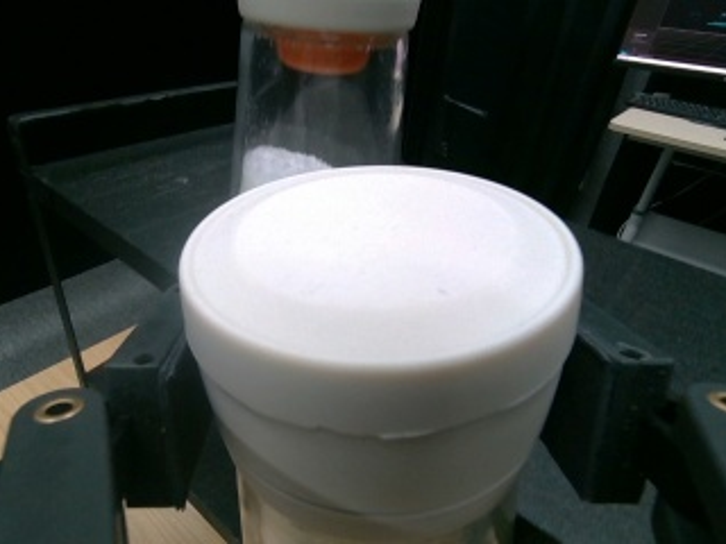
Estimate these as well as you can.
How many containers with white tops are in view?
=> There are two containers with white tops.
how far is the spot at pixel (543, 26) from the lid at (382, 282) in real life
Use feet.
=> Around 6.2 feet.
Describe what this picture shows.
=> A close view of a white-capped container between dark gripper jaws, with a clear container holding white powder behind it and a desk with a keyboard and screen in the background on the right.
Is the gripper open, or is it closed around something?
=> The gripper's jaws are on either side of a white-capped container and appear to be closed around it.
